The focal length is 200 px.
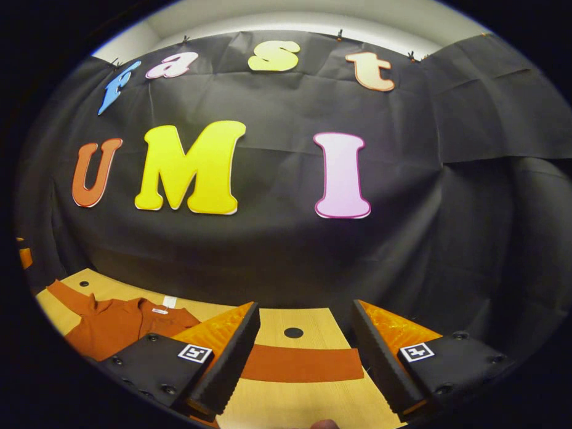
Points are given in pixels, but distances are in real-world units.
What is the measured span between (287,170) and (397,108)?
1.913 feet

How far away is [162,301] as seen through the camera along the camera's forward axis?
1.712 feet

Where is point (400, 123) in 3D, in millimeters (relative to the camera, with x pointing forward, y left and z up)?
(623, -452, 426)

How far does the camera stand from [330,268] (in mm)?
608

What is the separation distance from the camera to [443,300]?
0.486 meters

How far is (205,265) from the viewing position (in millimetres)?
569

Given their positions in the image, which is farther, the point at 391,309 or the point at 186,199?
the point at 391,309

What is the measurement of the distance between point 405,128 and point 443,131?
0.202m

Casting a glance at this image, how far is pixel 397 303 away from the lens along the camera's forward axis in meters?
0.628

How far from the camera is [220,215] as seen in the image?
56.3 centimetres

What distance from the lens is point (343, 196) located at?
1.958 feet

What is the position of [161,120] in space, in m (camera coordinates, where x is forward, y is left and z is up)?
(0.534, 0.466, 0.381)

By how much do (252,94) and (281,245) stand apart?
0.604 metres

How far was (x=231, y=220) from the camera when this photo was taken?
1.856ft

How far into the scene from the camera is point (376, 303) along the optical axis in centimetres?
62.5

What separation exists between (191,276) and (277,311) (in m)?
0.311

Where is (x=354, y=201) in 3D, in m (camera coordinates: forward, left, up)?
(0.600, -0.218, 0.047)

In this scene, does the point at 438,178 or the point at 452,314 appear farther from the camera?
the point at 438,178

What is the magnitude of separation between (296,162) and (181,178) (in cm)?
36.2

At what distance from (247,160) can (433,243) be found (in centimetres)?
75.9
